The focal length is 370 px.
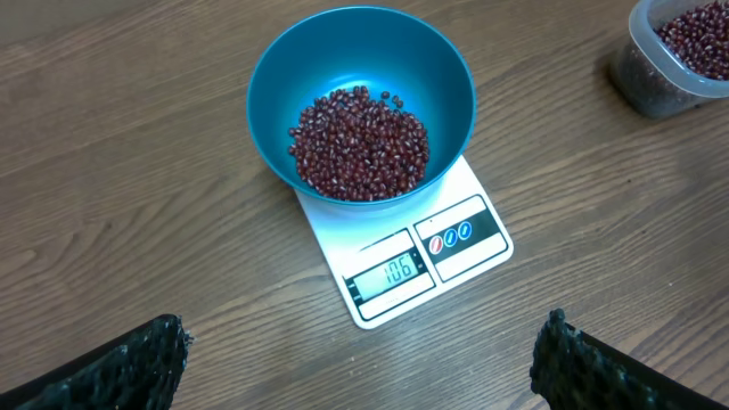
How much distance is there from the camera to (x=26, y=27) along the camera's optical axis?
0.426 m

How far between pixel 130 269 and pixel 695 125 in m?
0.573

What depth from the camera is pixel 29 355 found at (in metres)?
0.311

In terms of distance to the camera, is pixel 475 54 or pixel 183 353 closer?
pixel 183 353

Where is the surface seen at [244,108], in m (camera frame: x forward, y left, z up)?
(0.388, 0.128, 0.102)

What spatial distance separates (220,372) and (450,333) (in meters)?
0.196

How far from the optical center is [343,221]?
32.4 cm

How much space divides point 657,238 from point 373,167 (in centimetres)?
27.5

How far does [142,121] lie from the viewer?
0.385m

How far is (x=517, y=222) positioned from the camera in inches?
13.59

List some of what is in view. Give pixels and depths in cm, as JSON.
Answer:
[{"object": "bowl", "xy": [450, 92], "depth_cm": 30.2}, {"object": "scale", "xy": [332, 234], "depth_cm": 32.1}, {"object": "dark red-brown beans", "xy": [360, 144], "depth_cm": 31.3}]

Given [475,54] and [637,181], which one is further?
[475,54]

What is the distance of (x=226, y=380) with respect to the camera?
30.4 centimetres

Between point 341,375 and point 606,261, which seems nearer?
point 341,375

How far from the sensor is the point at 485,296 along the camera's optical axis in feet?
1.061

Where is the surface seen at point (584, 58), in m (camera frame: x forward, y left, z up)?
(0.405, -0.242, 0.163)

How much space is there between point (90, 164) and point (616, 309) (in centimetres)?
51.6

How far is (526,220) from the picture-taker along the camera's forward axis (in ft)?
1.134
